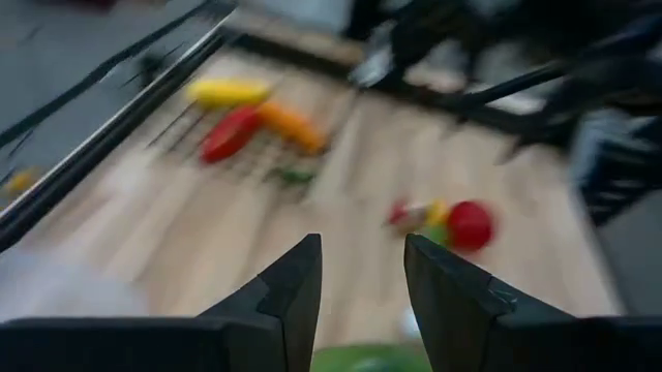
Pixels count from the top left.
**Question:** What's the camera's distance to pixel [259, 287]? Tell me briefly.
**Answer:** Depth: 6.9 centimeters.

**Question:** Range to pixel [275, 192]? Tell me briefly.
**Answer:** Around 45.7 centimeters.

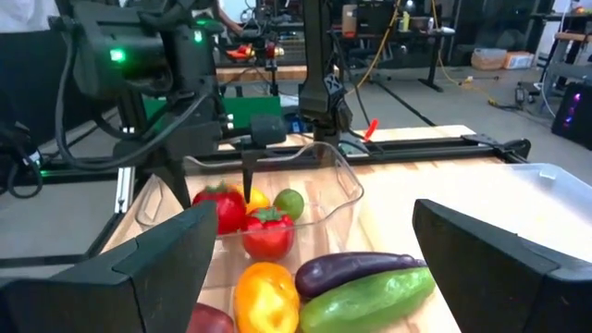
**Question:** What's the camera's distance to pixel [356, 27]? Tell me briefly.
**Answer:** Depth: 365.2 centimeters.

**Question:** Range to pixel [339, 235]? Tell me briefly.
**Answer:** Around 38.0 centimeters.

